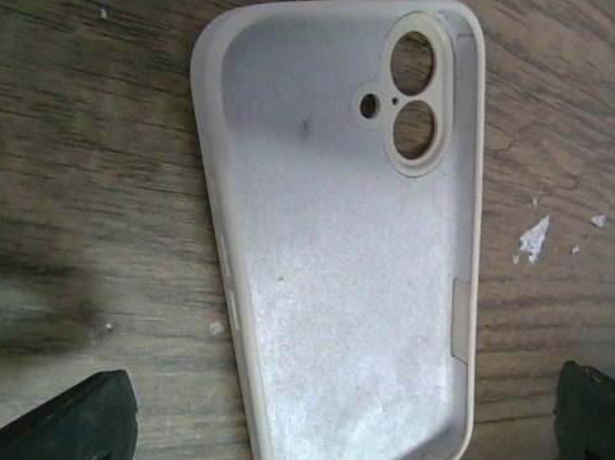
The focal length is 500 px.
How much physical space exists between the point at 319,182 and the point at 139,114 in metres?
0.046

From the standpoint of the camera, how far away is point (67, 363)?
0.359 ft

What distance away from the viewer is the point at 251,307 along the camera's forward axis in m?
0.124

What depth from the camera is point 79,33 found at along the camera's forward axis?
0.092m

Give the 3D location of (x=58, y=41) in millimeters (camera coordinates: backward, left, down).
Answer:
(-91, 45, -34)

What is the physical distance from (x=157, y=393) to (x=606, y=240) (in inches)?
7.49

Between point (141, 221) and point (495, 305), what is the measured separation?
0.130 meters

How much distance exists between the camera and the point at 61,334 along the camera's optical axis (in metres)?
0.107

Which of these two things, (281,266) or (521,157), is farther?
(521,157)

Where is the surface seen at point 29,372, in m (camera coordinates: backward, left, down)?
(-0.106, 0.057, 0.029)

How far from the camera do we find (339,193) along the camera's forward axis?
130 mm

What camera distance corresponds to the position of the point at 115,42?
0.313ft

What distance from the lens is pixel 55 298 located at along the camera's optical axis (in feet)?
0.341

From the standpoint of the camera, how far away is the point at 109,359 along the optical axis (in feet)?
0.373

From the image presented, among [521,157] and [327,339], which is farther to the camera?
[521,157]

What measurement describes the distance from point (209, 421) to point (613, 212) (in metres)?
0.181

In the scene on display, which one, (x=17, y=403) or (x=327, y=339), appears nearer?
(x=17, y=403)

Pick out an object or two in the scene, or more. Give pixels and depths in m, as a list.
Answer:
- pale phone case (343, 266): 0.137 m
